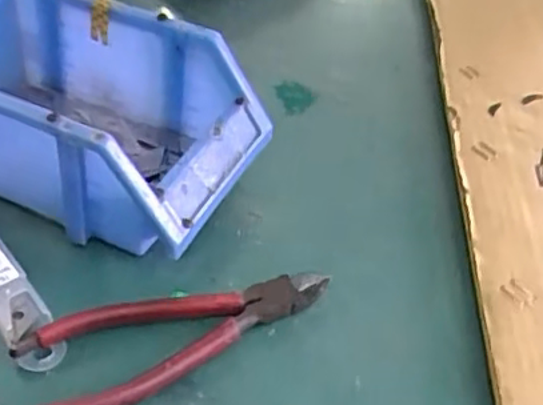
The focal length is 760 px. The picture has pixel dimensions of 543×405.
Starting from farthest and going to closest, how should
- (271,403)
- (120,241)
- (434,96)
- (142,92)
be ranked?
1. (434,96)
2. (142,92)
3. (120,241)
4. (271,403)

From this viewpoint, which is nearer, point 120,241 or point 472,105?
point 120,241

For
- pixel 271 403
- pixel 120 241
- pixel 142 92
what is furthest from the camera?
pixel 142 92

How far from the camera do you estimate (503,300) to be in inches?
15.08

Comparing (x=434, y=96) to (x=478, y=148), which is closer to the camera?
(x=478, y=148)

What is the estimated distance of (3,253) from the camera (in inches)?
14.55

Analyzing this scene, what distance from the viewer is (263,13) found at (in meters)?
0.614

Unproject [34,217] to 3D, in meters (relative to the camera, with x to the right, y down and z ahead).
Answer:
(-0.131, 0.008, 0.412)

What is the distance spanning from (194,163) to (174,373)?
0.112m

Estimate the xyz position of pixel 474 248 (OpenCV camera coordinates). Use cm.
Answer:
(10.9, 2.5, 41.1)

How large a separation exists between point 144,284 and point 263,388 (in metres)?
0.085

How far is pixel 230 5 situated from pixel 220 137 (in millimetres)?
238

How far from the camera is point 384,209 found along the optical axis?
17.48 inches

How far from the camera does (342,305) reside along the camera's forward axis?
1.270 ft

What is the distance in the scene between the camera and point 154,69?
455 mm

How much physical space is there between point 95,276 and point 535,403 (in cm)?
22.0

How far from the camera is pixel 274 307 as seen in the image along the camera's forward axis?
36.9 centimetres

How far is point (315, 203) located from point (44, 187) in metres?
0.156

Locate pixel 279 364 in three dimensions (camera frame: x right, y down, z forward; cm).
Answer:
(0.4, 7.7, 35.6)

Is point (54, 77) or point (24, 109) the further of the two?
point (54, 77)

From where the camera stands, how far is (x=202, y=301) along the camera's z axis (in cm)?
36.6

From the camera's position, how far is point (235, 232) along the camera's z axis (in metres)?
0.419

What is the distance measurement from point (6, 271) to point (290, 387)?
0.148 m
